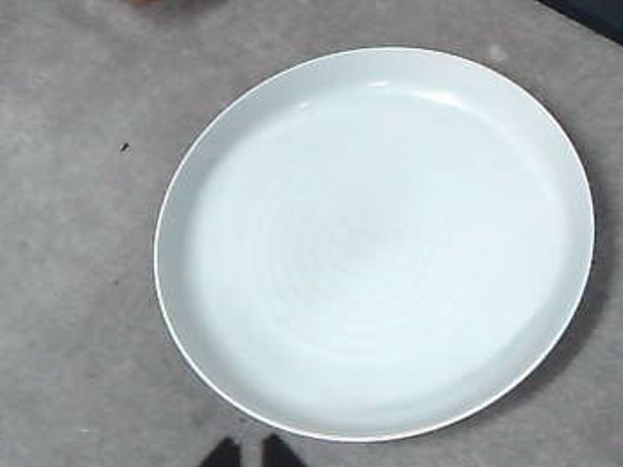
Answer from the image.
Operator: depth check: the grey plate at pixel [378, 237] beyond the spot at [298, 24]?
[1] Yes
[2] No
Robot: 2
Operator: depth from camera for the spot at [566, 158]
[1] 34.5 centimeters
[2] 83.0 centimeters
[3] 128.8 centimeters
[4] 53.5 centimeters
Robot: 1
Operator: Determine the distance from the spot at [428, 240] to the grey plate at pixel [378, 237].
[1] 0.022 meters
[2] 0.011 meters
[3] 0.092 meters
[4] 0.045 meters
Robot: 1
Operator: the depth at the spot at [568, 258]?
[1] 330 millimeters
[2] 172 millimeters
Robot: 1
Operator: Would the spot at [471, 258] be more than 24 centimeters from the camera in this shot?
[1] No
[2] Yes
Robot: 2
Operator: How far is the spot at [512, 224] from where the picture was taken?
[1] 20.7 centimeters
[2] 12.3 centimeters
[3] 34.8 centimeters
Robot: 3
